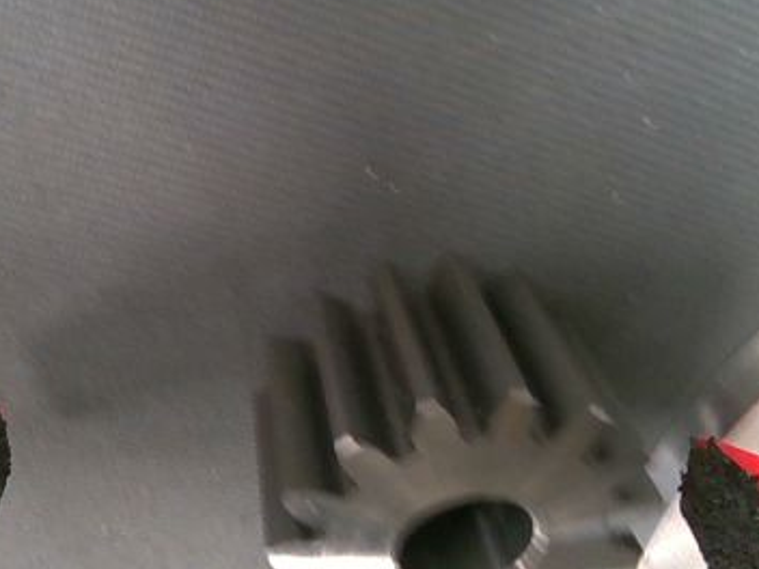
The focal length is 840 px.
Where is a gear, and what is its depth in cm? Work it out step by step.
Pixel: (451, 468)
Edges: (260, 469), (645, 444)
Size in the image = √((645 - 260)² + (469 - 444)²) = 386 px
True size ≈ 3.8 cm
Depth = focal length × true size / size in the image = 840 × 3.8 / 386 = 8.3 cm
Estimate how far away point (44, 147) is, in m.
0.084
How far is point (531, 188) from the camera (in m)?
0.091
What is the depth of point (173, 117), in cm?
8.3
